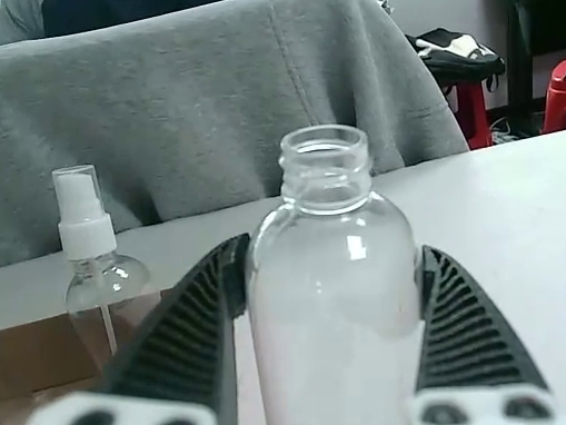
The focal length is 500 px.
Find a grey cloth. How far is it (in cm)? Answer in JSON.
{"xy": [180, 104], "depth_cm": 46.1}
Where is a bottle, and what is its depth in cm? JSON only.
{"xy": [334, 294], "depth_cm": 11.7}
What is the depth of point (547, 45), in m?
2.168
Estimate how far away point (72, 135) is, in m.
0.456
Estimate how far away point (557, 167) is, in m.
0.493
